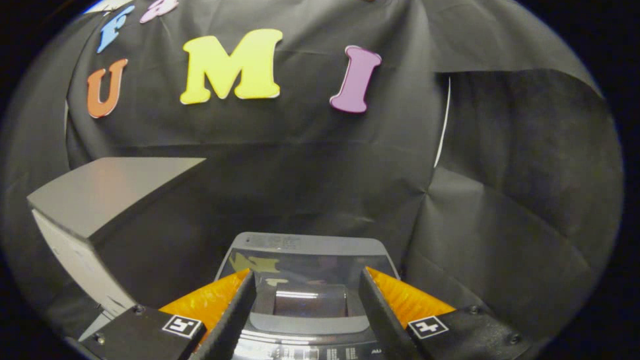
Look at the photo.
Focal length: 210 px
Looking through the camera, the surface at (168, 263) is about 25 cm away.
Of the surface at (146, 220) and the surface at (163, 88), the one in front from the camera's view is the surface at (146, 220).
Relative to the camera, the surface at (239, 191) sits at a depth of 79 cm.
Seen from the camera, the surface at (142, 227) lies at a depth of 20 cm.
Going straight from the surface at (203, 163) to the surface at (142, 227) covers 22 cm.
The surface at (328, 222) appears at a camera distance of 93 cm.
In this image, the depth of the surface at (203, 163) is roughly 39 cm.
